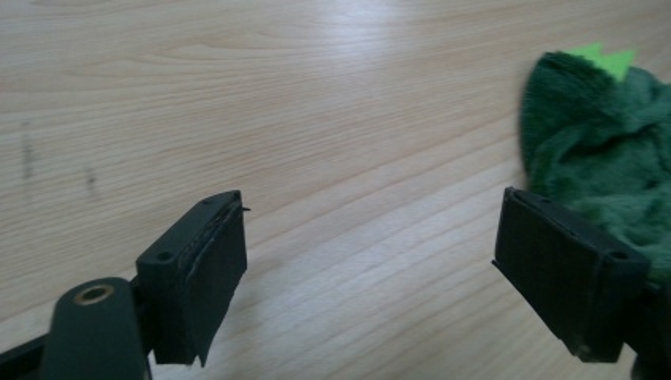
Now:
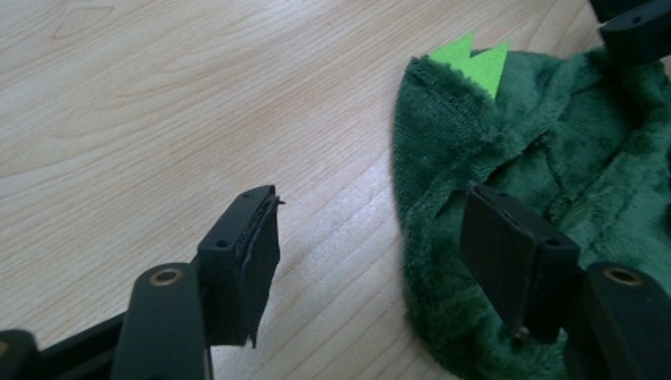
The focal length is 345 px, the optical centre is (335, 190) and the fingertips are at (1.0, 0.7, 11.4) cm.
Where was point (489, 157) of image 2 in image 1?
[610, 123]
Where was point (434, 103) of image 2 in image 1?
[565, 81]
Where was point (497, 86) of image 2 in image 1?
[623, 75]
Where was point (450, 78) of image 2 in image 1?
[584, 64]
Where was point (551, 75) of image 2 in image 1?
[660, 88]
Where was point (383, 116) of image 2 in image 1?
[511, 89]
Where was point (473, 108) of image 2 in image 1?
[602, 85]
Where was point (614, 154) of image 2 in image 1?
out of view
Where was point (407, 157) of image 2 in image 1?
[537, 115]
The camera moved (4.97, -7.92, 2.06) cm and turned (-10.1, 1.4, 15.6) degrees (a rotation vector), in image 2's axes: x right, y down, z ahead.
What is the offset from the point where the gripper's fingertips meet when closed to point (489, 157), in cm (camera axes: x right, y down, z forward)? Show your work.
Match in image 1: (610, 123)
Lens distortion: small
Without the rotation = (610, 123) rotated by (10.1, -1.4, -15.6) degrees = (578, -17)
Disparity in y = -17 - 157 = -174 px
Pixels from centre = -17 - 190 = -207 px
Depth = (focal length * move down - pixels from centre * move ahead) / disparity = (345 * (-7.92) - (-207) * 2.06) / (-174) = (-2732.4 - (-426.42)) / (-174) = -2305.98 / (-174) = 13.3 cm
Right of the camera = (x - centre x) * depth / focal length = (489 - 335) * 13.3 / 345 = 5.9 cm
Down from the camera = (y - centre y) * depth / focal length = (157 - 190) * 13.3 / 345 = -1.3 cm
From the fingertips = (right, down, depth) - fingertips = (5.9, -1.3, 13.3) - (1.0, 0.7, 11.4) = (4.9, -2.0, 1.9) cm
If I closed now, would that point be between the fingertips? no
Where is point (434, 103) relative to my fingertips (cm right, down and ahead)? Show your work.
Match in image 1: (565, 81)
Lens distortion: small
Without the rotation = (565, 81) rotated by (10.1, -1.4, -15.6) degrees = (525, -51)
Disparity in y = -51 - 103 = -154 px
Pixels from centre = -51 - 190 = -241 px
Depth = (focal length * move down - pixels from centre * move ahead) / disparity = (345 * (-7.92) - (-241) * 2.06) / (-154) = (-2732.4 - (-496.46)) / (-154) = -2235.94 / (-154) = 14.5 cm
Right of the camera = (x - centre x) * depth / focal length = (434 - 335) * 14.5 / 345 = 4.2 cm
Down from the camera = (y - centre y) * depth / focal length = (103 - 190) * 14.5 / 345 = -3.7 cm
From the fingertips = (right, down, depth) - fingertips = (4.2, -3.7, 14.5) - (1.0, 0.7, 11.4) = (3.2, -4.4, 3.1) cm
If I closed now, would that point be between the fingertips? no
